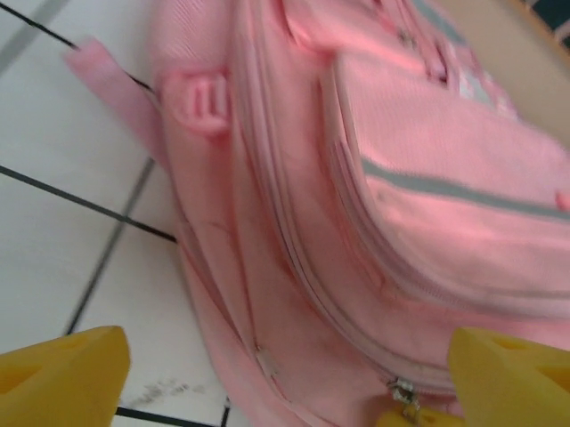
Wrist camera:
**If the grey reflective strip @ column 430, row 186 were moved farther out on its current side of the gripper, which way would it go in the image, left or right?**
Right

**Could the gripper sweep through the whole right half of the photo and hit the grey reflective strip?**
Yes

